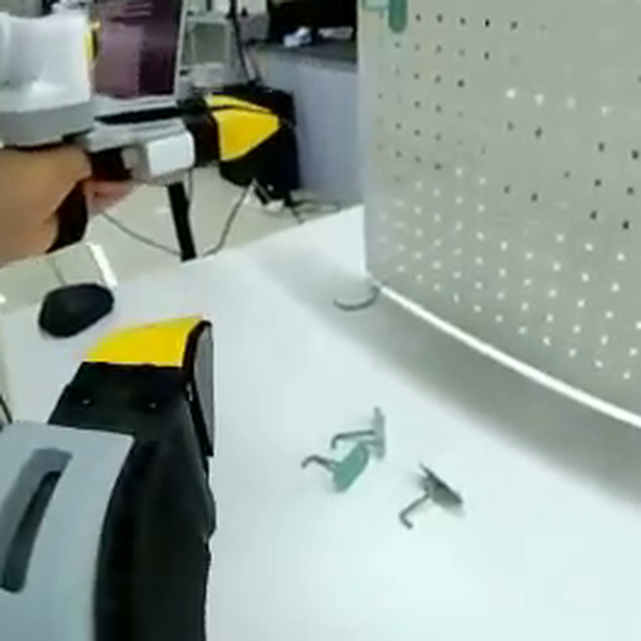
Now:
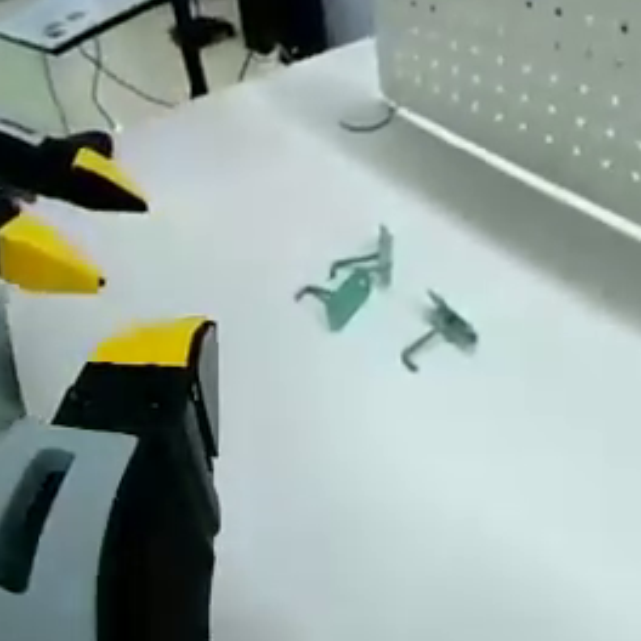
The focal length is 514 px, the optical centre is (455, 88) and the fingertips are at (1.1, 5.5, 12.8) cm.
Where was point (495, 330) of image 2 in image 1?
[483, 496]
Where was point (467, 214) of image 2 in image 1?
[456, 399]
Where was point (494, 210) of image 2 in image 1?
[482, 396]
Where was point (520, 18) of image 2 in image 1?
[501, 222]
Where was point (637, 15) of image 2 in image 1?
[615, 210]
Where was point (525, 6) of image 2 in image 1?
[506, 212]
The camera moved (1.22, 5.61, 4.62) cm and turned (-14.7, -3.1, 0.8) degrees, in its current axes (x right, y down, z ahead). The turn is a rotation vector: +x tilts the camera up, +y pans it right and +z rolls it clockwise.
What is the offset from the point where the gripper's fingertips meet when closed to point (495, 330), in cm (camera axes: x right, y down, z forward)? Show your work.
Match in image 1: (483, 496)
Lens distortion: too large to triangulate
Depth by eye ≈ 28.5 cm
Right of the camera ≈ 2.4 cm
Down from the camera ≈ 14.6 cm
Offset = (right, down, depth) - fingertips = (2.4, 14.6, 28.5) - (1.1, 5.5, 12.8) = (1.3, 9.1, 15.7) cm
Between the fingers? no
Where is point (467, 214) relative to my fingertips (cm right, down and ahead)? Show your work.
Match in image 1: (456, 399)
Lens distortion: too large to triangulate
Depth by eye ≈ 38.6 cm
Right of the camera ≈ 0.9 cm
Down from the camera ≈ 9.7 cm
Offset = (right, down, depth) - fingertips = (0.9, 9.7, 38.6) - (1.1, 5.5, 12.8) = (-0.2, 4.2, 25.8) cm
Between the fingers? no
